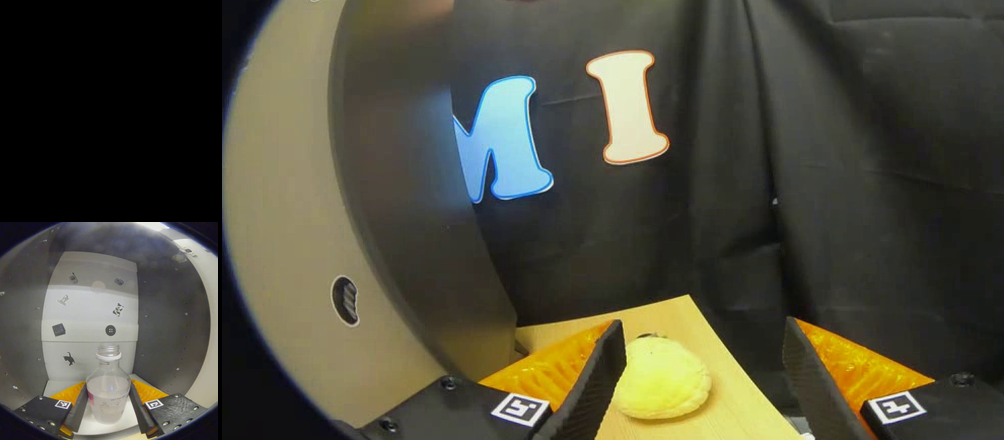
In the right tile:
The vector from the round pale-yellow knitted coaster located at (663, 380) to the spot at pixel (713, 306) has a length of 0.52 meters.
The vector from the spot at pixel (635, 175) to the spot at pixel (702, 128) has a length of 0.22 meters.
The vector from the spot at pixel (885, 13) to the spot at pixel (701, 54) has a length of 0.47 meters.
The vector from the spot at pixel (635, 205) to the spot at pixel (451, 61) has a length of 0.61 meters.
